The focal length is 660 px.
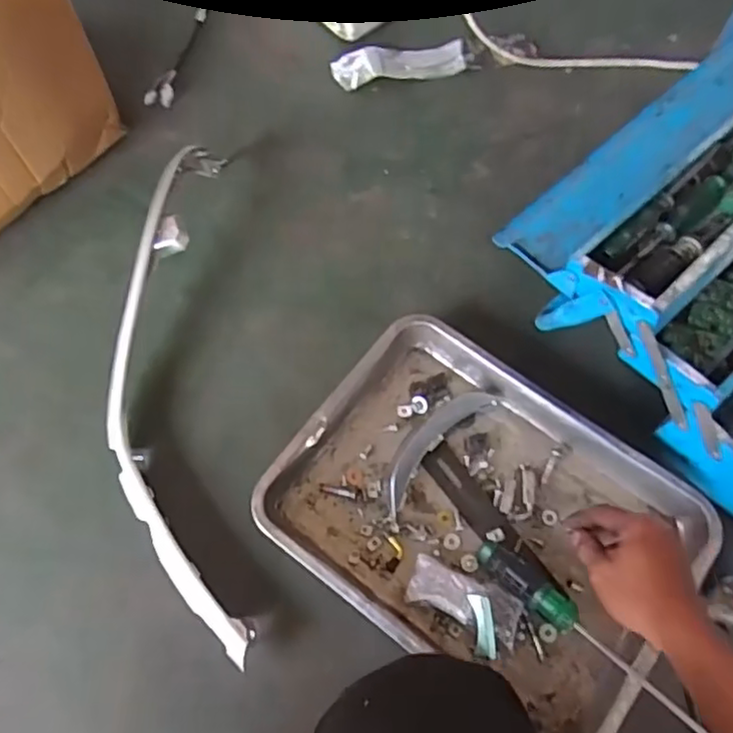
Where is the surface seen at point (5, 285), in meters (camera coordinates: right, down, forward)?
(-0.419, -0.094, 0.765)

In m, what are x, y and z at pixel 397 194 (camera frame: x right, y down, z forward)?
(0.039, -0.219, 0.842)

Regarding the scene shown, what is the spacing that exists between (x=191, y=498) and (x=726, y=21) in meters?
0.896

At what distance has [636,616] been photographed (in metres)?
0.489

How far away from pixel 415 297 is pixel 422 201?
135 millimetres

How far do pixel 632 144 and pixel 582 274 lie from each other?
0.214 m

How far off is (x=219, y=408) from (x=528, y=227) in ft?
1.264

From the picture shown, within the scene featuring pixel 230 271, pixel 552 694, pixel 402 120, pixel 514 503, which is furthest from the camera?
pixel 402 120

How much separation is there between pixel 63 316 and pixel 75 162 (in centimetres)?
20.0

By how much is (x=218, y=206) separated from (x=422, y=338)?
0.307m

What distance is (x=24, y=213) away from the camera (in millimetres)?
812

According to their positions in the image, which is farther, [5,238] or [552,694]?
[5,238]

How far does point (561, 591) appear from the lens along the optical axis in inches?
25.48

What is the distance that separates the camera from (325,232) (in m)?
0.830

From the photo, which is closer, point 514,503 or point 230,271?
point 514,503

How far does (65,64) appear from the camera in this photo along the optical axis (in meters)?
0.704

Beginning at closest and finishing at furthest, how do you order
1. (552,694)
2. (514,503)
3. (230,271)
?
(552,694)
(514,503)
(230,271)

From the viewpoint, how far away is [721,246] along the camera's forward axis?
0.594 m

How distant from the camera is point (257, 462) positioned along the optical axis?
0.715 metres

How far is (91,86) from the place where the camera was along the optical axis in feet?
2.494

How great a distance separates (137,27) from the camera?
2.962ft

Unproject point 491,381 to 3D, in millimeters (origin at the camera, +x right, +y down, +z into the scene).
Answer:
(137, 16, 725)

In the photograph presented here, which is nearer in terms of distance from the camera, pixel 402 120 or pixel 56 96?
pixel 56 96
